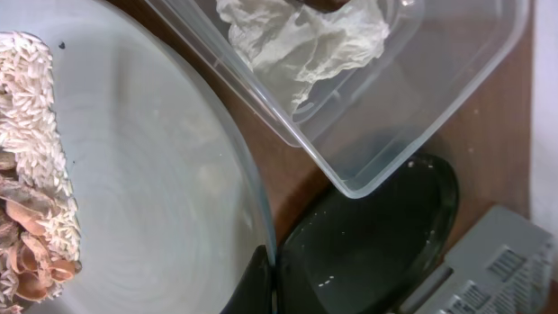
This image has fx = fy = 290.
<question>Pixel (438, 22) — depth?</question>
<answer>260 mm.</answer>
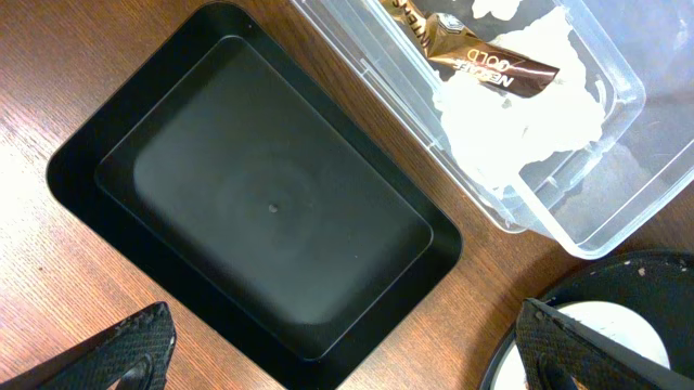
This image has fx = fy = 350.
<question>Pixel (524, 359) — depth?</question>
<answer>92 mm.</answer>
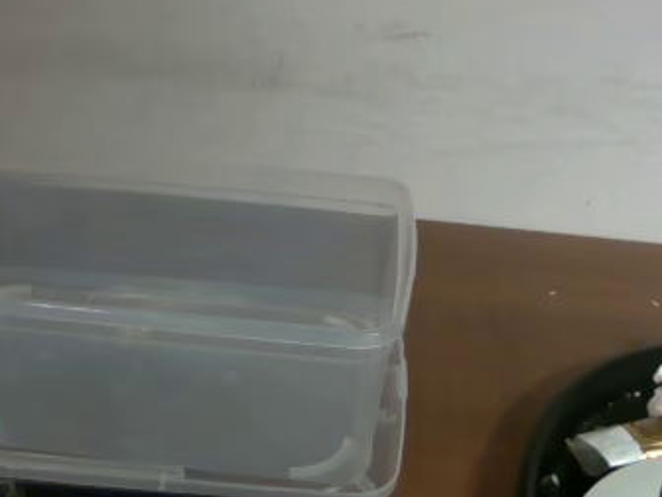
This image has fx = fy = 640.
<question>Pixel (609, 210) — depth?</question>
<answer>590 mm.</answer>
